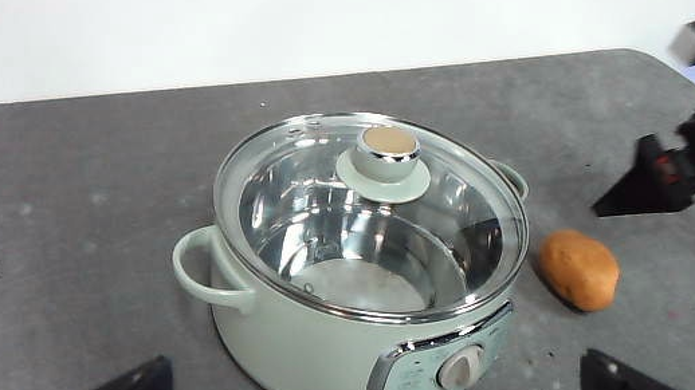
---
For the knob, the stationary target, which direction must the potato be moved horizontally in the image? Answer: Left
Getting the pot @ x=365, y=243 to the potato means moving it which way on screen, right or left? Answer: Right
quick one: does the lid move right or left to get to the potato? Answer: Right
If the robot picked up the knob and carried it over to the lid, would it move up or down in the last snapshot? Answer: Up
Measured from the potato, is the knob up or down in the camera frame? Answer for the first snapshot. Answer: Down
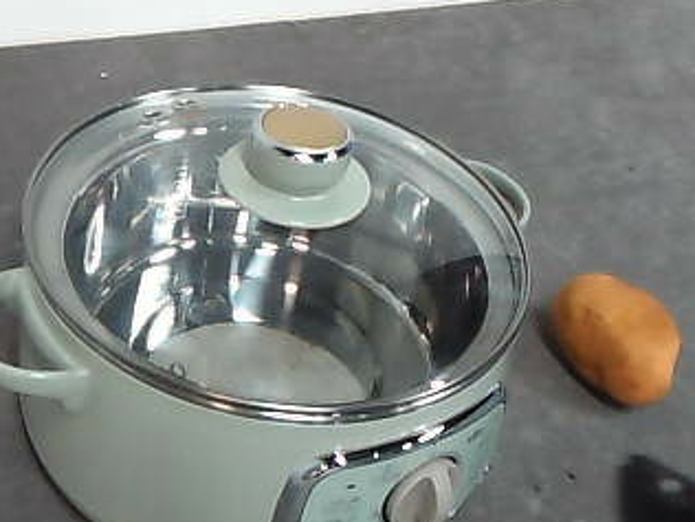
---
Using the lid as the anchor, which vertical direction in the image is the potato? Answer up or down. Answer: Down
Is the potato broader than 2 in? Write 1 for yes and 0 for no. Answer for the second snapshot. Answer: 1
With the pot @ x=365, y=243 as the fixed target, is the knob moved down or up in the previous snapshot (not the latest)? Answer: Up
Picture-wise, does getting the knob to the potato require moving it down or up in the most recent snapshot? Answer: Up
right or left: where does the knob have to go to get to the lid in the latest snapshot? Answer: Left
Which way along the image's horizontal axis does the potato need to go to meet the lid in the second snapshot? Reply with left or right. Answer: Left
